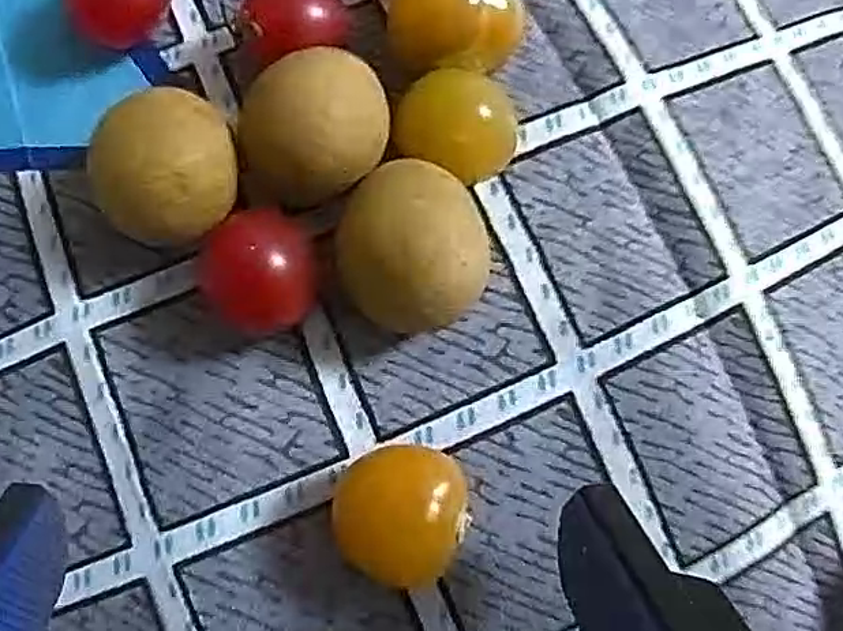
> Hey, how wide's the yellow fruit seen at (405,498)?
2.0 centimetres
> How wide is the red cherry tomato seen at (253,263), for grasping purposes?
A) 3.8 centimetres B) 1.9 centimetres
B
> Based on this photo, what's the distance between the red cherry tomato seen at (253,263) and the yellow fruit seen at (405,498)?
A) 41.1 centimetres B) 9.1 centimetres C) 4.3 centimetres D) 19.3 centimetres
C
